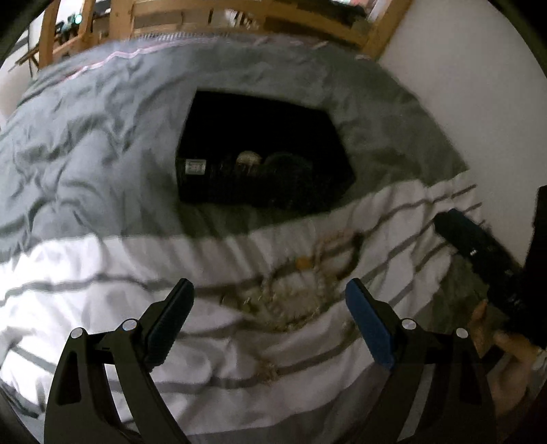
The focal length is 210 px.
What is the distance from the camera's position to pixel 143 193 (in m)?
0.166

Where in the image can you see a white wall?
[479,85]

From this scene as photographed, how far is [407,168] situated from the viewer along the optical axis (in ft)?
1.068

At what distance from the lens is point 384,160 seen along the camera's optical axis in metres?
0.302

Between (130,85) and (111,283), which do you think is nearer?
(111,283)

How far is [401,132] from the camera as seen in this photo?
38.0 centimetres

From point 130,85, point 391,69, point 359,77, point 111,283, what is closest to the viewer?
point 111,283

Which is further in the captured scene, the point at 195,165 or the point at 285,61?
the point at 285,61

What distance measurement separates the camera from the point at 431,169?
0.369 metres

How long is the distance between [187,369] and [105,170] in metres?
0.205

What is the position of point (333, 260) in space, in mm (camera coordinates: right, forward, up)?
(67, 221, -36)

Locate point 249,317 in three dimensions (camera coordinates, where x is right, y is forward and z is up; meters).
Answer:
(-0.019, 0.167, -0.076)

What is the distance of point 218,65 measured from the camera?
33.8 cm

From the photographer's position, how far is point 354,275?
217 millimetres

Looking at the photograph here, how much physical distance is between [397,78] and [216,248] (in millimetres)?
1004

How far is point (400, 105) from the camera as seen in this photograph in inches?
17.19

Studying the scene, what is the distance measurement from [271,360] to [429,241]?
293mm

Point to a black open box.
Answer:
(263,161)

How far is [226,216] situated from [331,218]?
11.8 centimetres
